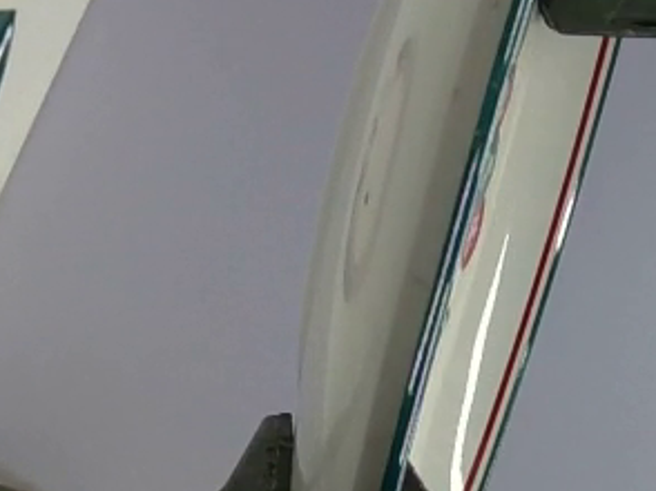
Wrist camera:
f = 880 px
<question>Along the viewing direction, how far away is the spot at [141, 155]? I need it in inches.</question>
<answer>29.3</answer>
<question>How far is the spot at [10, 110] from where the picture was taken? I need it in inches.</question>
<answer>26.4</answer>
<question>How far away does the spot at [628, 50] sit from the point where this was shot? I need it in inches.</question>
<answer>31.9</answer>
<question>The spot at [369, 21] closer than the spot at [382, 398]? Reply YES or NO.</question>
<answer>NO</answer>
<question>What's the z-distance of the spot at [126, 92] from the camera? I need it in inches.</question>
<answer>29.9</answer>
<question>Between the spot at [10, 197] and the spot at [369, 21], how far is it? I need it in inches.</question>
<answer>14.0</answer>
